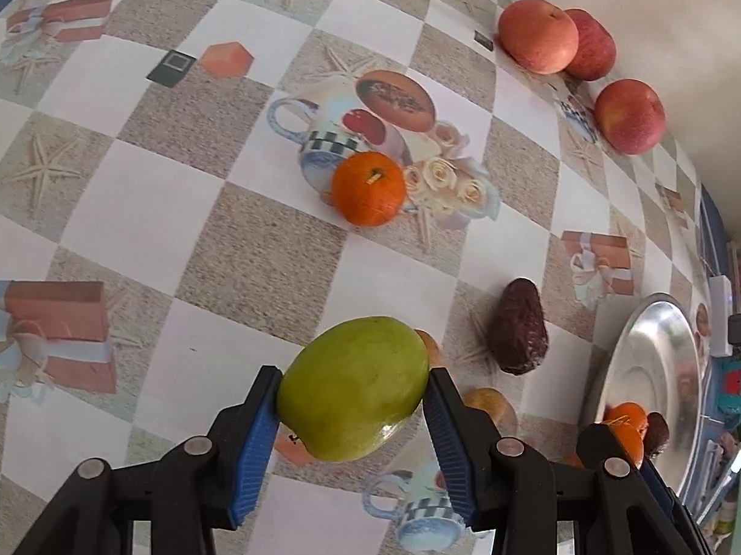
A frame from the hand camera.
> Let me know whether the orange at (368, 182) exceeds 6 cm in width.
no
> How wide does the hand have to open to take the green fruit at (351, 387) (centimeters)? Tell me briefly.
My estimate is 4.7 cm.
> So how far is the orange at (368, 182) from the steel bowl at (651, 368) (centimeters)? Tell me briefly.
My estimate is 31.7 cm.
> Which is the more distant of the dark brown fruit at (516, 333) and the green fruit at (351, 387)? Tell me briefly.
The dark brown fruit is the more distant one.
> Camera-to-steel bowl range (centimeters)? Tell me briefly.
25.6 cm, roughly.
